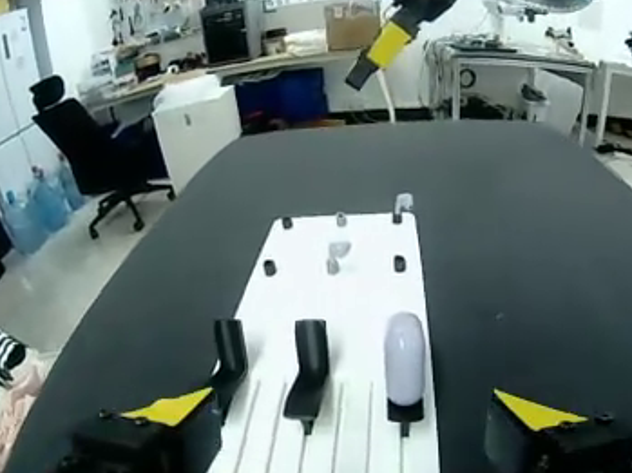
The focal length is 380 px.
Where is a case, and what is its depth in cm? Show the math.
Location: (404, 359)
Opposite edges: (405, 312), (405, 410)
Size in pixels = 410 - 312 = 98 px
Physical size ~ 5.7 cm
Distance from the camera = focal length * physical size / size in pixels = 380 * 5.7 / 98 = 22.1 cm
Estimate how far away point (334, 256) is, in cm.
32.7
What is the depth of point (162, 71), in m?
2.82
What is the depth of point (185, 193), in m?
0.55
